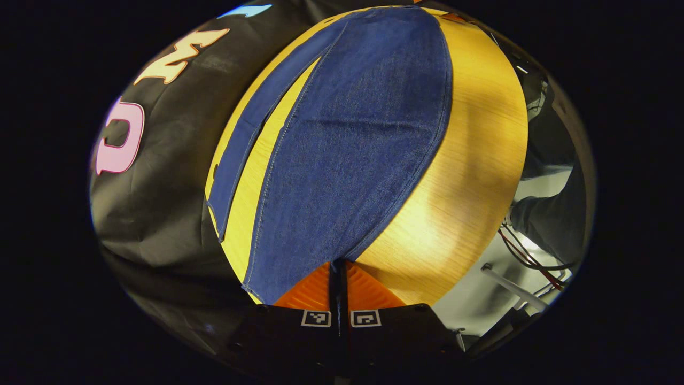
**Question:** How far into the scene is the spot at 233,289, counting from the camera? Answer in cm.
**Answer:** 55.2

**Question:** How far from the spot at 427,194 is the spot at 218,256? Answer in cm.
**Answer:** 99.9

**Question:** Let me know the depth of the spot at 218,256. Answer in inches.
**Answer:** 27.3

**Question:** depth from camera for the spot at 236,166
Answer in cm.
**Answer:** 34.3

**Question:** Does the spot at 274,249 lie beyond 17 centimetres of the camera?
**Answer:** yes

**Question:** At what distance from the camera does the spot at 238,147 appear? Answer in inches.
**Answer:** 14.3

